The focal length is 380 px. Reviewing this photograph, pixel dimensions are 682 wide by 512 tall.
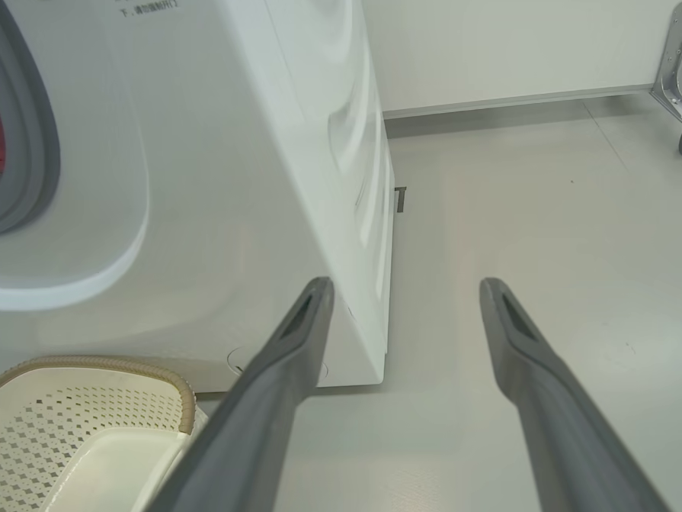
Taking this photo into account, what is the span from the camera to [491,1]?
66.3 centimetres

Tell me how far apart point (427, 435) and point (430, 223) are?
15.17 inches

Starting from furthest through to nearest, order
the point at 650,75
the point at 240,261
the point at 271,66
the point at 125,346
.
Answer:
the point at 650,75 > the point at 125,346 > the point at 240,261 > the point at 271,66

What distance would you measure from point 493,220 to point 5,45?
24.22 inches

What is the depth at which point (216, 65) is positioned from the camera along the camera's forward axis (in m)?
0.206

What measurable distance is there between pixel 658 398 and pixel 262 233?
0.455 meters

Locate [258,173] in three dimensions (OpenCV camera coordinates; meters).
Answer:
(-0.052, -0.052, 0.248)

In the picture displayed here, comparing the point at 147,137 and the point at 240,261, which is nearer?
the point at 147,137

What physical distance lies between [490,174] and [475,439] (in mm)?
536

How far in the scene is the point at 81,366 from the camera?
427 mm

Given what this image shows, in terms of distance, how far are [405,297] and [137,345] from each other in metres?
0.347

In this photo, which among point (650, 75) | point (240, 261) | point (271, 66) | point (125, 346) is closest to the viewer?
point (271, 66)

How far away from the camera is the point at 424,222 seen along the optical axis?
0.679m

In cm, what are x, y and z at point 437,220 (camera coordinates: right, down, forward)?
(17.6, -6.6, 67.3)

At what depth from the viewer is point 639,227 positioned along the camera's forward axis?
538mm

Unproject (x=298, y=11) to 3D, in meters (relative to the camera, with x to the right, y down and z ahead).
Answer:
(-0.030, -0.178, 0.287)

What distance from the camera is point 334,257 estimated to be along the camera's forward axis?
307mm

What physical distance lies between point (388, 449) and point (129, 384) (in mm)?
294

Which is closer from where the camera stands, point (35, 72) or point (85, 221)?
point (35, 72)

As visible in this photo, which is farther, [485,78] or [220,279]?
[485,78]

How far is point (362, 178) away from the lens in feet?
1.495

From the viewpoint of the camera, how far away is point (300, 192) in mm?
258

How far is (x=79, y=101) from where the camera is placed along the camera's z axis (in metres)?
0.247
